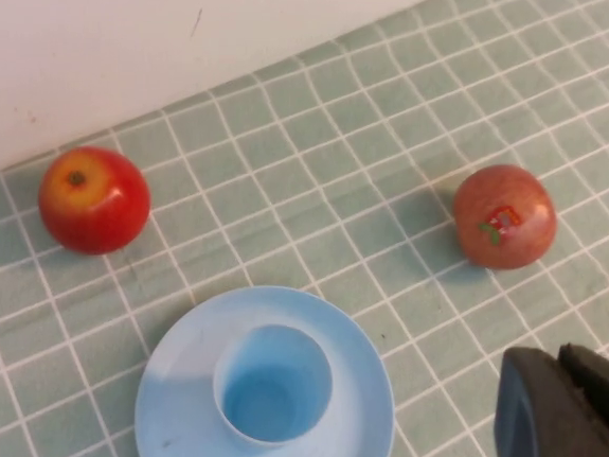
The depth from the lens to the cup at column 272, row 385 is 486 millimetres.
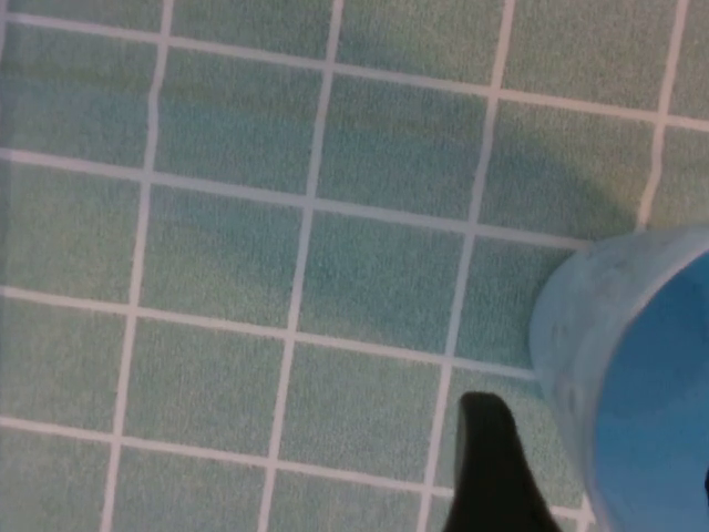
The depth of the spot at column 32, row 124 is 203 millimetres.
